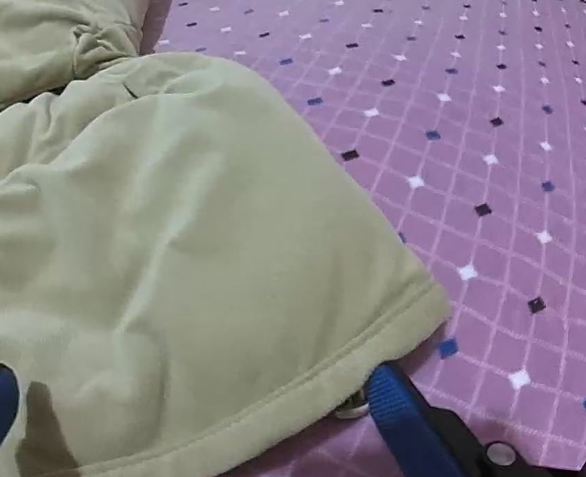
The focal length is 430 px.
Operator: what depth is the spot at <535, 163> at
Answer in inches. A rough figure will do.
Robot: 8 inches
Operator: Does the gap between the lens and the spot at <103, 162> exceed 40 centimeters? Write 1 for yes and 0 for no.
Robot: 0
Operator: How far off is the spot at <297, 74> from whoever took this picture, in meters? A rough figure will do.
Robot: 0.26 meters
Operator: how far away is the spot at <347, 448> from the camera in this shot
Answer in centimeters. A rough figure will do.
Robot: 14 centimeters
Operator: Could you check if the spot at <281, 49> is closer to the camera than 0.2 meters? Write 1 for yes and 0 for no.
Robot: 0
